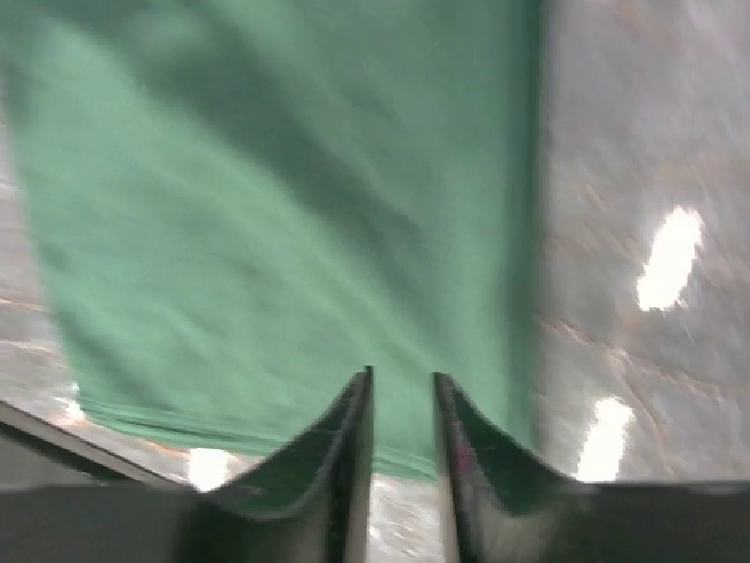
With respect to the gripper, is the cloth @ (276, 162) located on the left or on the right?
left
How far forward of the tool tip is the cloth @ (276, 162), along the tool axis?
10.2 cm
